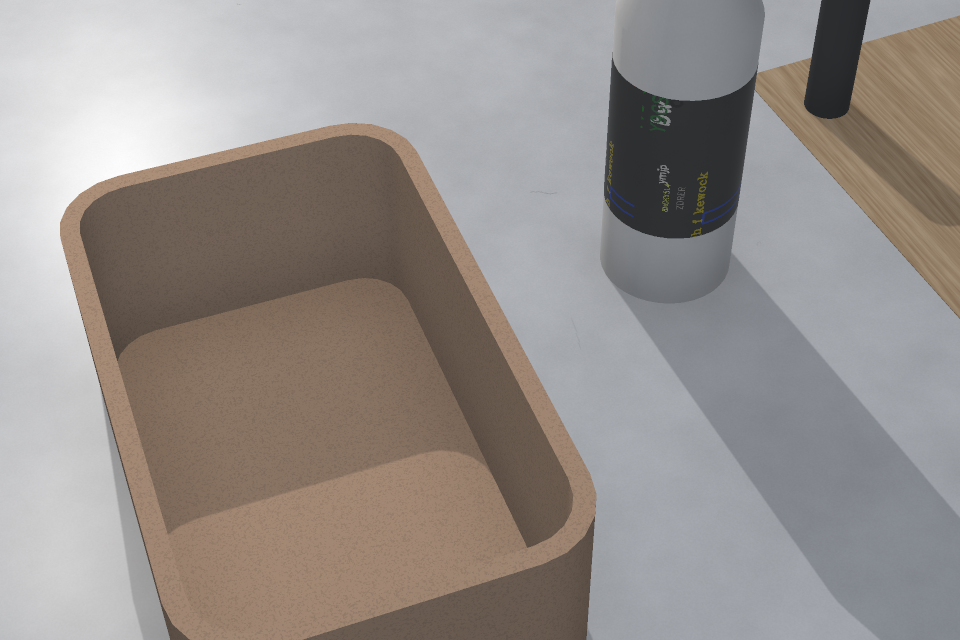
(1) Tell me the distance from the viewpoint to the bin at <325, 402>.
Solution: 26.7 inches
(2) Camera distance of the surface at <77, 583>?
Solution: 24.4 inches
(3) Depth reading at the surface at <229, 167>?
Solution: 26.0 inches
